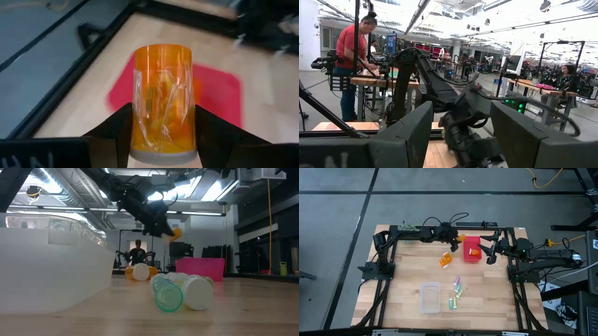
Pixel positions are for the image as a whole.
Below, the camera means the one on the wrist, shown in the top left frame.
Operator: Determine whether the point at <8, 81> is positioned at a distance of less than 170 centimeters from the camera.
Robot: Yep.
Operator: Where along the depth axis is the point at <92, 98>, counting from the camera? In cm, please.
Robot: Depth: 27.8 centimeters.
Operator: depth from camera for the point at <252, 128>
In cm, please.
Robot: 26.6 centimeters or so.
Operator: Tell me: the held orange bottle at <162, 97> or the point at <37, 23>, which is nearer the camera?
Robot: The held orange bottle at <162, 97>, I think.
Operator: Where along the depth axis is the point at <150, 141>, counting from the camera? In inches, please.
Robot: 3.3 inches, roughly.
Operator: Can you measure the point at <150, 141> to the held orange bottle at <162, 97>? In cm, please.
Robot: Just about 2.5 centimeters.
